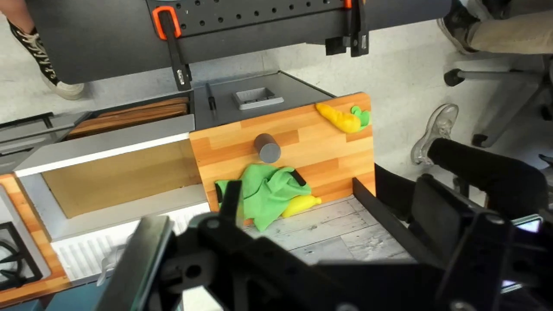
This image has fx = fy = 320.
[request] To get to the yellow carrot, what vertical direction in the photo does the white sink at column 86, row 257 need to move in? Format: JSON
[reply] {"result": "up"}
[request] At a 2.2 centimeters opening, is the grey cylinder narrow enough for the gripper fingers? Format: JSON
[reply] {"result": false}
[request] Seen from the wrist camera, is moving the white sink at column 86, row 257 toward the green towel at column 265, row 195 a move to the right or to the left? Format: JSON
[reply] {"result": "right"}
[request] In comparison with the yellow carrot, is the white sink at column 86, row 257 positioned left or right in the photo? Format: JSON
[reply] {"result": "left"}
